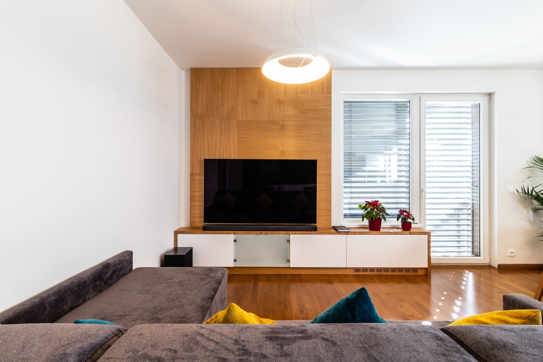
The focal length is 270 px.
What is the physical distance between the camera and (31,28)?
1388 millimetres

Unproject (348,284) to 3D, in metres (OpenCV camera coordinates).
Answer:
(0.90, 1.21, 3.19)

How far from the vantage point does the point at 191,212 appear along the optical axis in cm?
383

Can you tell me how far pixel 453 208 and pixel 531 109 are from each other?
1.72 metres

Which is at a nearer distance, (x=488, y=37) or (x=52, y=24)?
(x=52, y=24)

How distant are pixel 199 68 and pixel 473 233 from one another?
461 cm

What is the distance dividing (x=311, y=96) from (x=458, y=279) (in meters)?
2.99

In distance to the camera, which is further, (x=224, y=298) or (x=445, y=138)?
(x=445, y=138)

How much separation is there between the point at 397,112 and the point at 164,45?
3.24 m

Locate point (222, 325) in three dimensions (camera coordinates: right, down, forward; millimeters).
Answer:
(-127, 376, 712)

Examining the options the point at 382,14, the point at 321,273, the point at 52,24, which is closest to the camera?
the point at 52,24

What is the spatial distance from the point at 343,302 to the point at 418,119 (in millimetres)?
3857

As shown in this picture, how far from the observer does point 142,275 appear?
2.04 metres

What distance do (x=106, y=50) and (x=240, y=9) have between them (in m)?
1.19

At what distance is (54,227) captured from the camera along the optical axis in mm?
1537

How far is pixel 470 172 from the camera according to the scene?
157 inches

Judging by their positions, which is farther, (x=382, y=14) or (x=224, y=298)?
(x=382, y=14)

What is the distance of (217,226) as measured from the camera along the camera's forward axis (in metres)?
3.59

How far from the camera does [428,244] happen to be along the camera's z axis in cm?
354

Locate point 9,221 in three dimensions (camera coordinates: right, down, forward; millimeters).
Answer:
(-1221, 191, 1273)

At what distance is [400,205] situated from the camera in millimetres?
3986

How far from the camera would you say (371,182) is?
4000mm

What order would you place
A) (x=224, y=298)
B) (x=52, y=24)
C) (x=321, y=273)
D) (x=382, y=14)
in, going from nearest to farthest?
1. (x=52, y=24)
2. (x=224, y=298)
3. (x=382, y=14)
4. (x=321, y=273)
